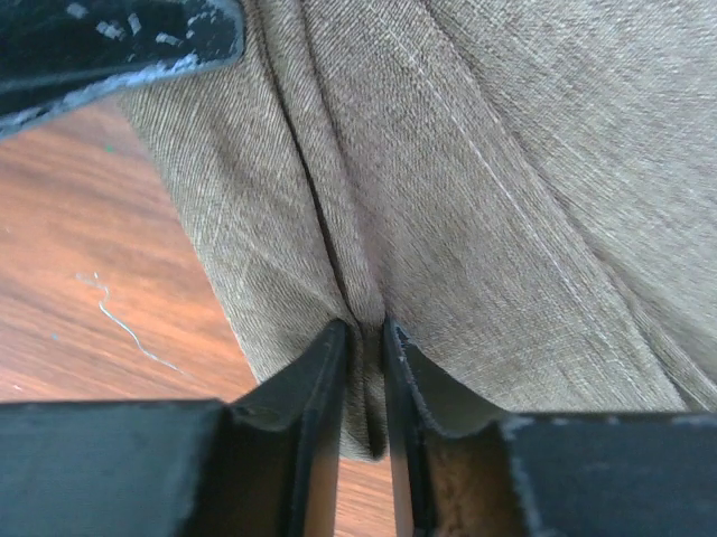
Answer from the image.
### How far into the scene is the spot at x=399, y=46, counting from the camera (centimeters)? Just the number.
10.3

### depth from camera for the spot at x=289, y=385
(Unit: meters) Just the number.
0.088

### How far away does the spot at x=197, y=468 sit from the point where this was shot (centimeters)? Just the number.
3.1

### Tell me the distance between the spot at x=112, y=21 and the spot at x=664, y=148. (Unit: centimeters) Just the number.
12.4

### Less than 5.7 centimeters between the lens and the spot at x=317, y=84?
No.

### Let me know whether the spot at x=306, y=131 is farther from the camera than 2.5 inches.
Yes.

